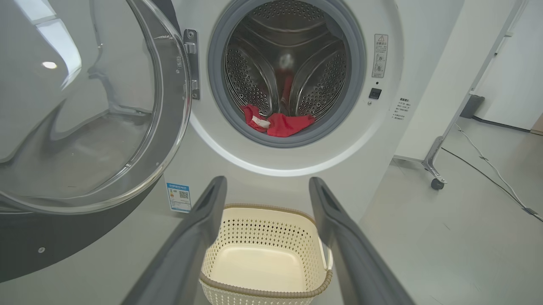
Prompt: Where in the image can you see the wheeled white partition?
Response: [437, 127]

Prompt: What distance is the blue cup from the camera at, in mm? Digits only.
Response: No blue cup in view

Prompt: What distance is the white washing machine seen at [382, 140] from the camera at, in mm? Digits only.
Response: 482

